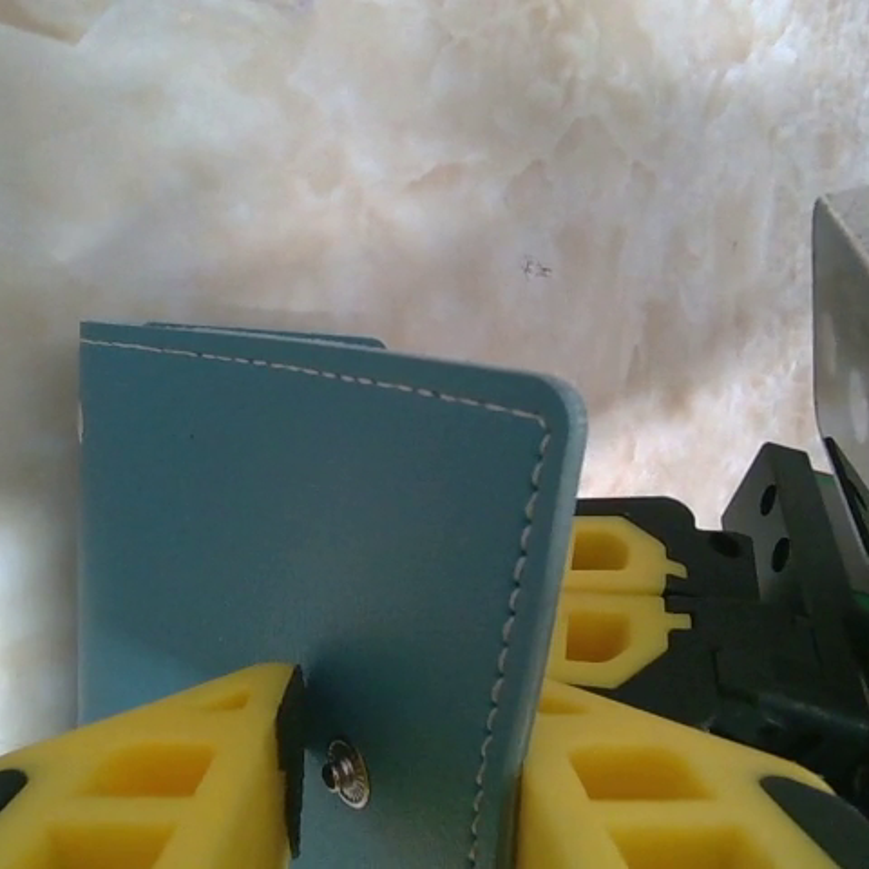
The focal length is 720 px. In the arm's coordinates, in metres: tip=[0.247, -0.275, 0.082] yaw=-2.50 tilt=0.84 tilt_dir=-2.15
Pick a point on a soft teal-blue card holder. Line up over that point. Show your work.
Soft teal-blue card holder: at (344, 507)
Spot straight below the gripper: (142, 566)
Offset right in the image ≈ -0.010 m (as if seen from straight overhead; perspective puts the point's pixel right of the landing spot)
Offset up in the image ≈ 0.029 m
Image right, in the arm's axes = (cos(yaw), sin(yaw)) = (cos(-2.50), sin(-2.50)) = (-0.801, -0.598)
Image up, in the arm's axes = (-sin(yaw), cos(yaw)) = (0.598, -0.801)
Move = offset right × image right + offset up × image up = -0.010 × (-0.801, -0.598) + 0.029 × (0.598, -0.801) = (0.025, -0.017) m
New position = tip + move = (0.247, -0.275) + (0.025, -0.017) = (0.272, -0.292) m
Distance to move = √(0.025² + (-0.017)²) = 0.030 m
Lined up to begin with (within 0.02 m)? 0.030 ≥ 0.02, so no
